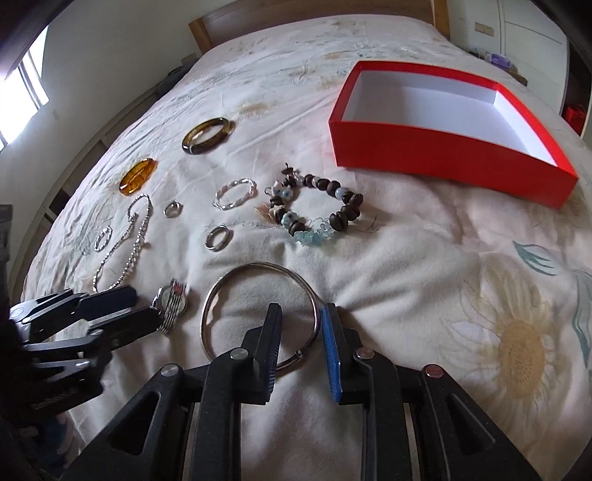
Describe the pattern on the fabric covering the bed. Pale flowers and leaves
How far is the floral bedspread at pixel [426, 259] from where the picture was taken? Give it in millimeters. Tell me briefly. Roughly 102 mm.
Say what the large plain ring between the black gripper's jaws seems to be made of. It seems to be made of shiny silver-coloured metal.
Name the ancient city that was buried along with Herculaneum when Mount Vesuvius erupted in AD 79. The city was Pompeii.
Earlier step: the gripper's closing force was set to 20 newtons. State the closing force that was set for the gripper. 20 newtons
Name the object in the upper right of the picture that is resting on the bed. It is an open red box with a white interior.
